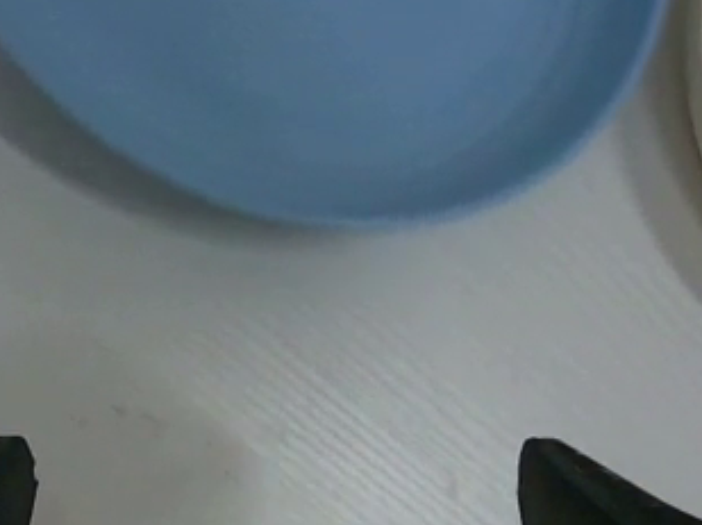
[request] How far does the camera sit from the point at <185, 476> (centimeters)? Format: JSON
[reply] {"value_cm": 20.9}
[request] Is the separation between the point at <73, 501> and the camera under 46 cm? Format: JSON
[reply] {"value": true}
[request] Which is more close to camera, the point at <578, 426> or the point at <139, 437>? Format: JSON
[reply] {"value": "point at <139, 437>"}
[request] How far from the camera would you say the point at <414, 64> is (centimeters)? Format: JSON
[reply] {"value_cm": 24.8}
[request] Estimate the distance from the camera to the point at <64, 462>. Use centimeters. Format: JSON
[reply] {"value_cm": 20.0}
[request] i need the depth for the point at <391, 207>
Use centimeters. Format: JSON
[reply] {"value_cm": 22.4}
